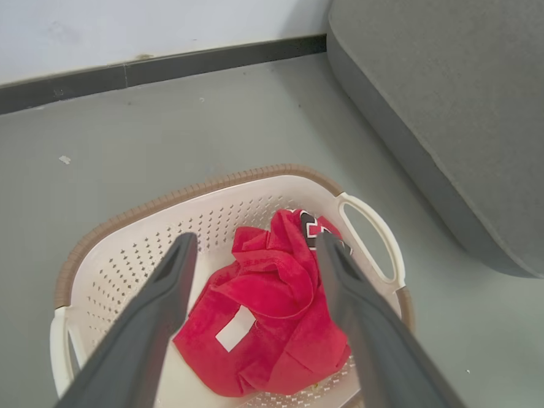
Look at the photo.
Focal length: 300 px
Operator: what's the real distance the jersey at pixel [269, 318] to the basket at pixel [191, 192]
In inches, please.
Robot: My estimate is 6.2 inches.
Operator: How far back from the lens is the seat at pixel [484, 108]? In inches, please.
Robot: About 14.4 inches.
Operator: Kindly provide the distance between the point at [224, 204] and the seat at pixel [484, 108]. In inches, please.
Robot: Roughly 13.4 inches.
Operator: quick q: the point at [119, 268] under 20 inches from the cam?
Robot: Yes
